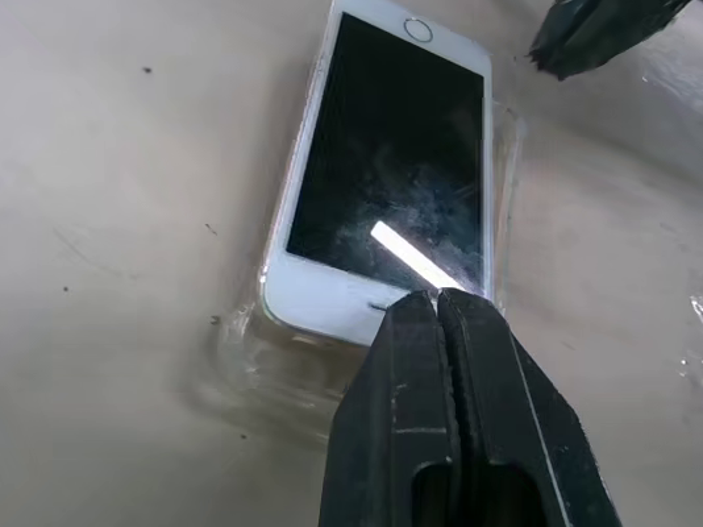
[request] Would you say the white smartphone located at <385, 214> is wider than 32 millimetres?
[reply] Yes.
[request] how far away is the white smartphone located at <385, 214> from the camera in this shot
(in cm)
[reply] 11.8
